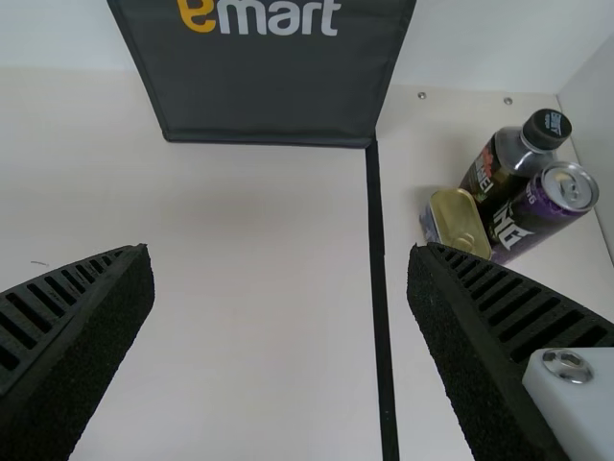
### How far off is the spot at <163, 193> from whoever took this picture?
Roughly 0.494 m.

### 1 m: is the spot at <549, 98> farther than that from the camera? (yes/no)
No.

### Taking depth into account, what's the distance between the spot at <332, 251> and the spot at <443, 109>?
Roughly 0.300 m.

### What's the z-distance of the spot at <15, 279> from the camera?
Roughly 0.435 m.

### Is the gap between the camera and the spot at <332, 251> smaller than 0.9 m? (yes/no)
Yes.

